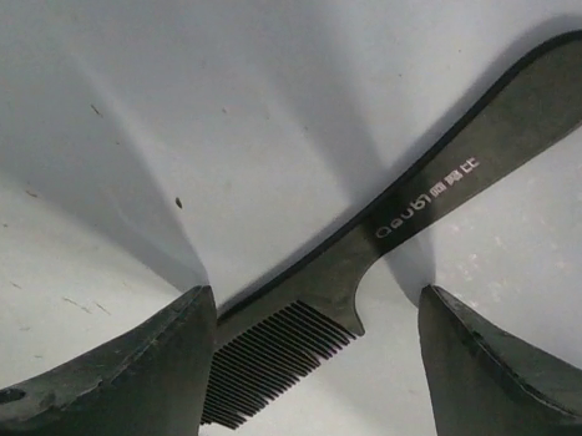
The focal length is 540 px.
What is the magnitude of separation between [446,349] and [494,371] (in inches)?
1.12

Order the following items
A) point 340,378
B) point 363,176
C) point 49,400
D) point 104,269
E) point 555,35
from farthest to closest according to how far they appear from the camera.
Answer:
point 340,378
point 104,269
point 363,176
point 555,35
point 49,400

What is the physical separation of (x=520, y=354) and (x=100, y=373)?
0.234 ft

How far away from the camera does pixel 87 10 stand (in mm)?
110

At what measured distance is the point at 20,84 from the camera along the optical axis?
0.393 feet

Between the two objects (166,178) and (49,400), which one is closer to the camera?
(49,400)

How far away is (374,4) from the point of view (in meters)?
0.106

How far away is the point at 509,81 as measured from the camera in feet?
0.366

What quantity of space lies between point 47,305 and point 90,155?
55 mm

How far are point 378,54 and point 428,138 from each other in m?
0.023

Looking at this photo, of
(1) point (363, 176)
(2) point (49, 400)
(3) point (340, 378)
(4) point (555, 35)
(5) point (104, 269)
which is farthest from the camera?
(3) point (340, 378)

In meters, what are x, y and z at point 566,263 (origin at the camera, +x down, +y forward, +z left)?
(0.012, 0.140, -0.074)

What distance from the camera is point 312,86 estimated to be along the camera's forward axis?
0.382 ft

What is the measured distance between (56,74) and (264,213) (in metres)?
0.056

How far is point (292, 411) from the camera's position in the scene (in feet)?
0.596

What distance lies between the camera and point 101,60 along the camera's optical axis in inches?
4.56

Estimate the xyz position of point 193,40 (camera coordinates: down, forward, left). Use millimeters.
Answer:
(-36, 112, 20)

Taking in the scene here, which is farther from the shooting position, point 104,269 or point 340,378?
point 340,378

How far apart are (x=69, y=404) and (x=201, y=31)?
0.247 feet

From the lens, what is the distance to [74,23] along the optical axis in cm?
11.2

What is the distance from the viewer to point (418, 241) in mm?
138

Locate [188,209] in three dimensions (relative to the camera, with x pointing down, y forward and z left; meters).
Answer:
(-0.002, 0.136, 0.025)

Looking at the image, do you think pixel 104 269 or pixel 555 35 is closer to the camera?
pixel 555 35
